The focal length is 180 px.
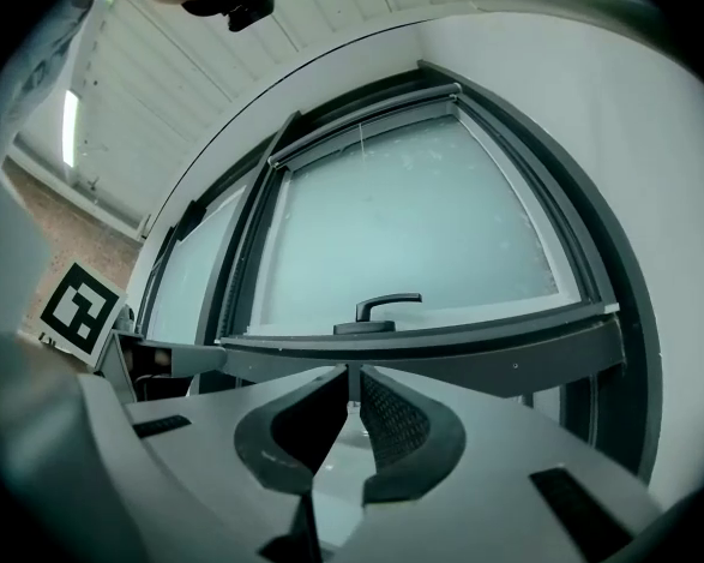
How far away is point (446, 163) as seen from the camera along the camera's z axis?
0.411 meters

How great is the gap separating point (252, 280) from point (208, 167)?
179.9 cm

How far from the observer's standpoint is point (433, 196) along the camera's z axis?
0.394 m

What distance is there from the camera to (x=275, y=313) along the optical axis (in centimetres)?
47.7

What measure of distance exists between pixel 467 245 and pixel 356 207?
1.010 feet

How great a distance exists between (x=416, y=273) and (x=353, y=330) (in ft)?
0.554

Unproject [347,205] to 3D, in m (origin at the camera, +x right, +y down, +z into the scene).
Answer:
(-0.014, -0.223, 0.508)

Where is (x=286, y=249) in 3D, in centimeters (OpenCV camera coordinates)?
(-21.3, -10.4, 55.8)

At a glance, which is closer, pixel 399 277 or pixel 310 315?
pixel 399 277

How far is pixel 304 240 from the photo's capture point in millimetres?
534

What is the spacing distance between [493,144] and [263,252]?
0.761 meters

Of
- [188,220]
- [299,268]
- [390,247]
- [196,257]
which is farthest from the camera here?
[188,220]

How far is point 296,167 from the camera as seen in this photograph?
0.734 metres

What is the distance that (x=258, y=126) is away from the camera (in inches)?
42.69

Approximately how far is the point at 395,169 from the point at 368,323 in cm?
45.5

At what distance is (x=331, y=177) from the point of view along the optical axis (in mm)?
607

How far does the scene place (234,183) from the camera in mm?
1479

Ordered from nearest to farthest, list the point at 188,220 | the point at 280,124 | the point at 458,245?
the point at 458,245 → the point at 280,124 → the point at 188,220

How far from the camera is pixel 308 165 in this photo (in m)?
0.729

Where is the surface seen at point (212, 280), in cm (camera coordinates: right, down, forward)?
(-43.4, -0.1, 48.5)

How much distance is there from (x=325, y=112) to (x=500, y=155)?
4.132 feet

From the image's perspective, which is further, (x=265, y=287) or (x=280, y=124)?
(x=280, y=124)
